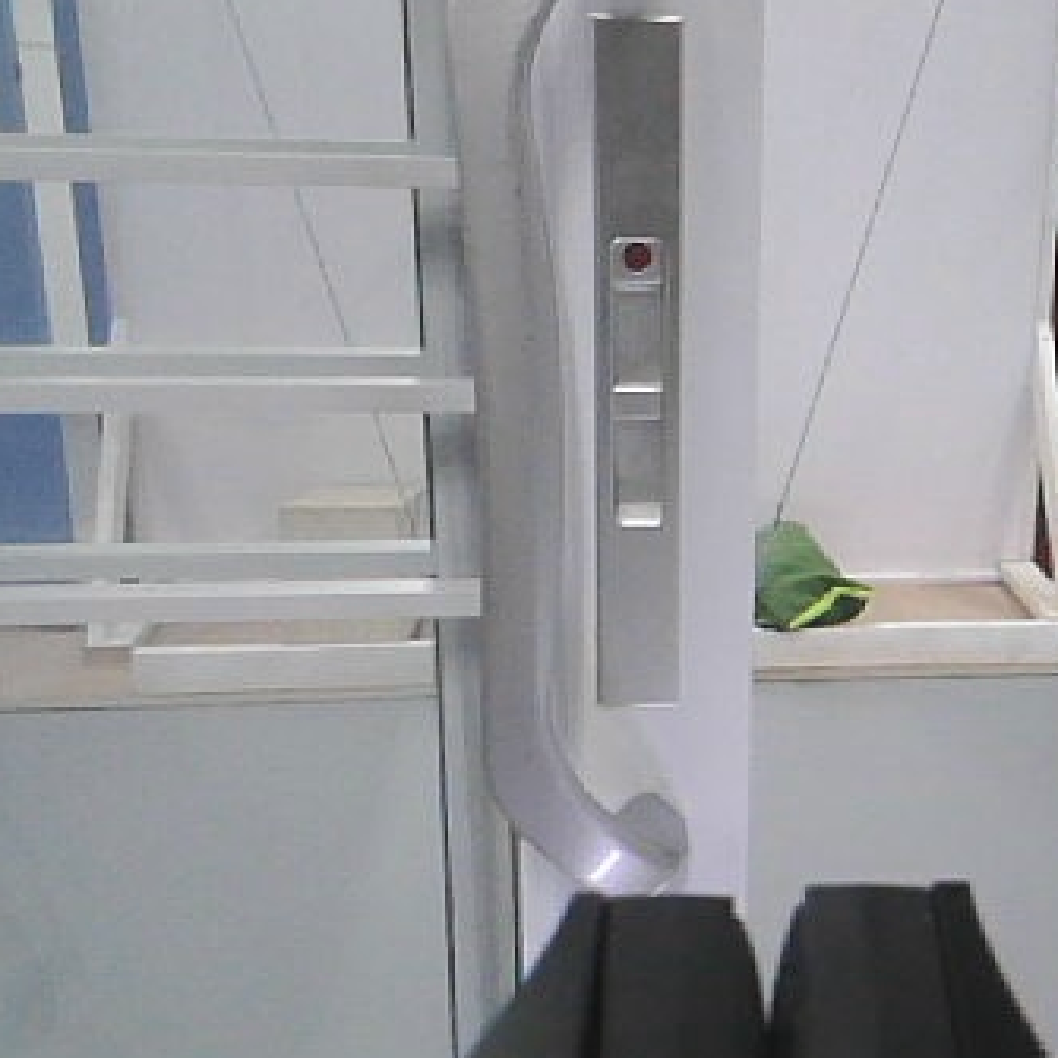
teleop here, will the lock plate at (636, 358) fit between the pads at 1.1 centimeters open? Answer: no
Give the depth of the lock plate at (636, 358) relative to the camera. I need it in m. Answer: 0.48 meters
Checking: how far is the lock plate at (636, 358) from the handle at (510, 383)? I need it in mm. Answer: 41 millimeters
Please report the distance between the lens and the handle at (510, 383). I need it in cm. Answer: 47 centimeters
